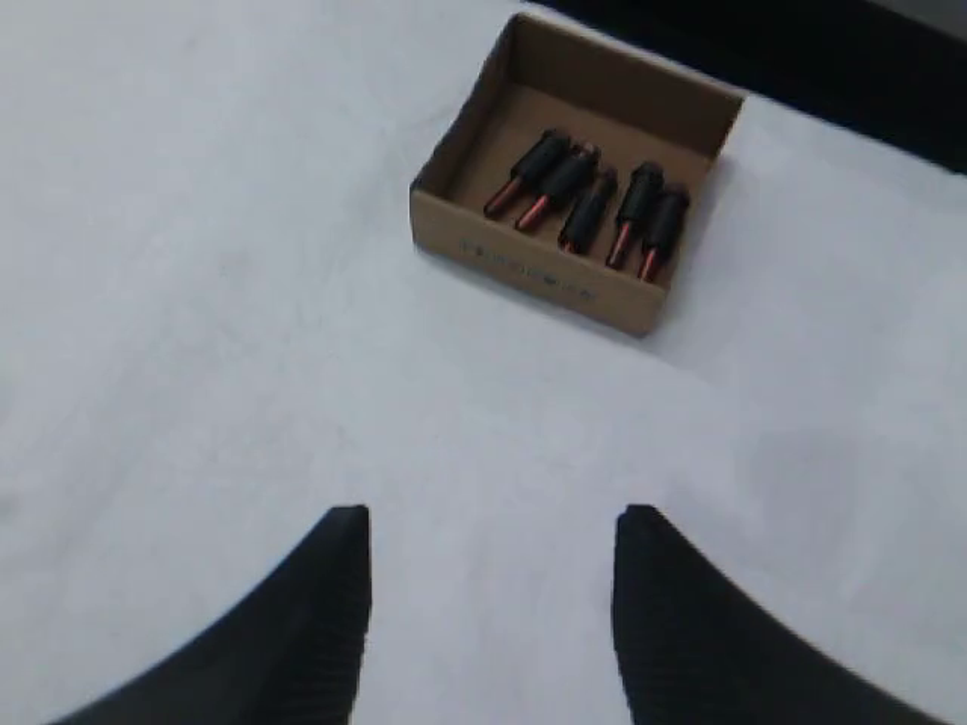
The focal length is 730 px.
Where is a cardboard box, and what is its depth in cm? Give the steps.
Pixel: (529, 278)
Opposite edges: (520, 291), (615, 45)
Apparent size = √((615 − 520)² + (291 − 45)²) = 264 px
True size ≈ 16.4 cm
Depth = focal length × true size / apparent size = 730 × 16.4 / 264 = 45.3 cm
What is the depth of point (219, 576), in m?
0.354
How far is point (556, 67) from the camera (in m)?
0.475
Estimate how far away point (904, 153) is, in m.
0.485
